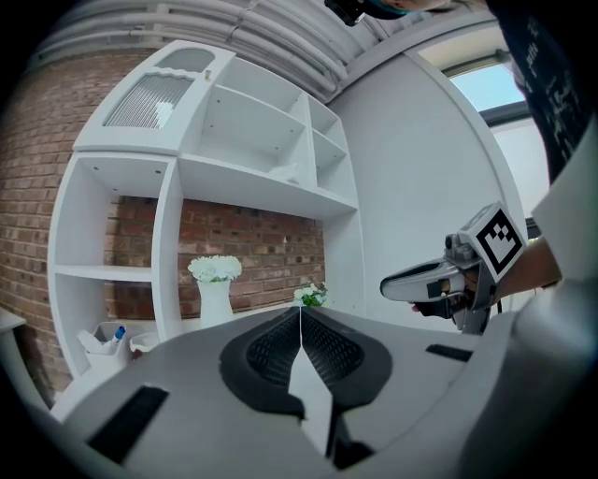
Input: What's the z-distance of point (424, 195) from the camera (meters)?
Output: 0.630
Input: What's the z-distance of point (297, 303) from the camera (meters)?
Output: 0.490
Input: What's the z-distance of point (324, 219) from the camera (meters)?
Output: 0.807
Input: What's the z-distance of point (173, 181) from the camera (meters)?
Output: 0.237
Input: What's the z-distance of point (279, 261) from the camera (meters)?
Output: 0.712
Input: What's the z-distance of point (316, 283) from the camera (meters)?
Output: 0.853
